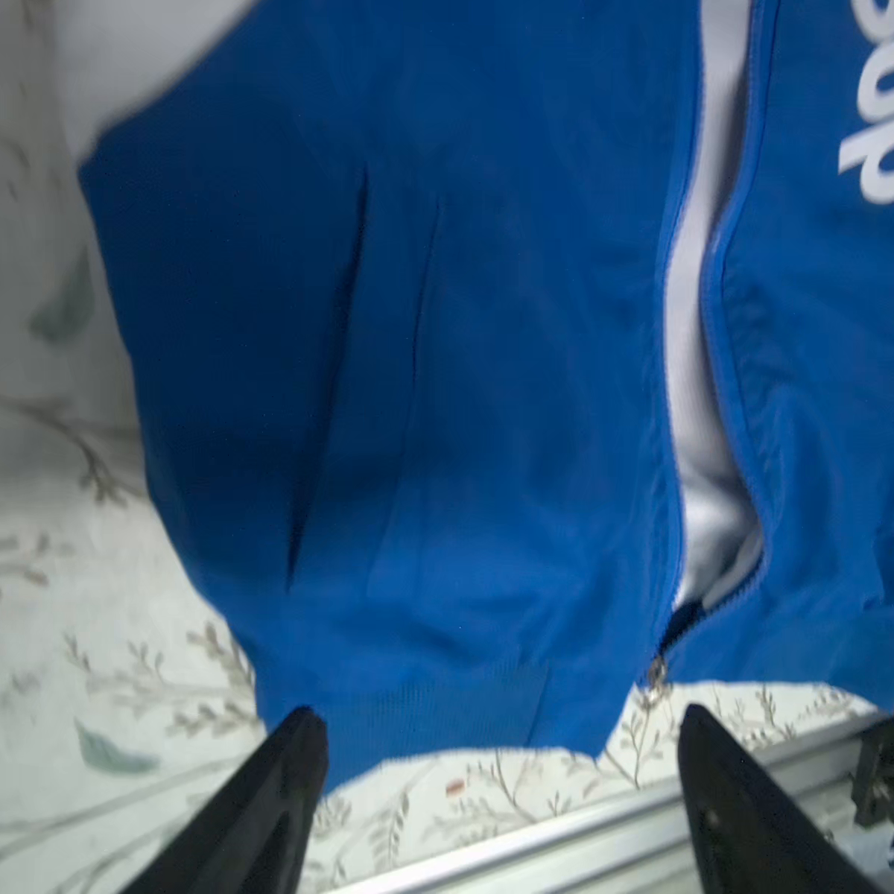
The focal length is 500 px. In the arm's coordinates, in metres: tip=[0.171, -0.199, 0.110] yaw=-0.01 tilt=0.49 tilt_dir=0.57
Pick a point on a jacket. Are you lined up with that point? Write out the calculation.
Jacket: pixel (388, 203)
Where the gripper would land: (411, 581)
Gap right in the image ≈ 0.000 m
Gap up in the image ≈ 0.102 m
Image right, in the arm's axes = (cos(yaw), sin(yaw)) = (cos(-0.01), sin(-0.01)) = (1.000, -0.010)
Image up, in the arm's axes = (-sin(yaw), cos(yaw)) = (0.010, 1.000)
Move = gap right × image right + gap up × image up = 0.000 × (1.000, -0.010) + 0.102 × (0.010, 1.000) = (0.001, 0.102) m
Target = tip + move = (0.171, -0.199) + (0.001, 0.102) = (0.172, -0.097) m
Distance to move = √(0.001² + 0.102²) = 0.102 m
Lined up (within 0.02 m)? 0.102 ≥ 0.02, so no
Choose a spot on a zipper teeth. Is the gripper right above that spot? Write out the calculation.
Zipper teeth: pixel (751, 138)
Where the gripper would land: (411, 581)
Gap right in the image ≈ 0.134 m
Gap up in the image ≈ 0.133 m
Image right, in the arm's axes = (cos(yaw), sin(yaw)) = (cos(-0.01), sin(-0.01)) = (1.000, -0.010)
Image up, in the arm's axes = (-sin(yaw), cos(yaw)) = (0.010, 1.000)
Move = gap right × image right + gap up × image up = 0.134 × (1.000, -0.010) + 0.133 × (0.010, 1.000) = (0.135, 0.132) m
Target = tip + move = (0.171, -0.199) + (0.135, 0.132) = (0.306, -0.067) m
Distance to move = √(0.135² + 0.132²) = 0.189 m
Lined up (within 0.02 m)? 0.189 ≥ 0.02, so no
